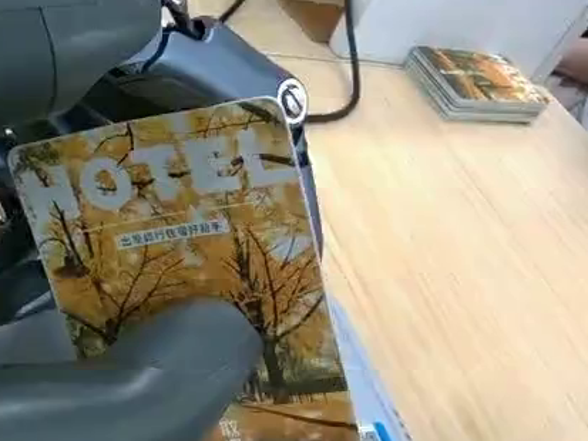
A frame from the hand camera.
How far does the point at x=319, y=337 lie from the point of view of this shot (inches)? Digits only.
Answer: 4.8
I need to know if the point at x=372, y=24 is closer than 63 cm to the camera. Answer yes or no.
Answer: Yes.
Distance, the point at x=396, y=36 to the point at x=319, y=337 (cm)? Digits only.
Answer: 28.5
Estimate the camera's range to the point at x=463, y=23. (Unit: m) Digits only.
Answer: 0.381
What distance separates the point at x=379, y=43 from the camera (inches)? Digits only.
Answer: 14.5
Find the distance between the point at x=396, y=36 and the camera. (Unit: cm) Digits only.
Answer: 36.9
